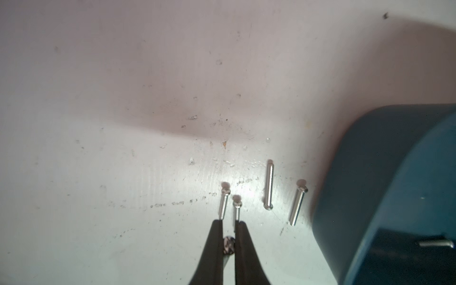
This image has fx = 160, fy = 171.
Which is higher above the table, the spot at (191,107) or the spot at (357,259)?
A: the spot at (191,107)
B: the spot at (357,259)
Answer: B
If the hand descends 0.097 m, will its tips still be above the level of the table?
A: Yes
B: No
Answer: B
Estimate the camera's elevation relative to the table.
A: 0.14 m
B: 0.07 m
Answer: A
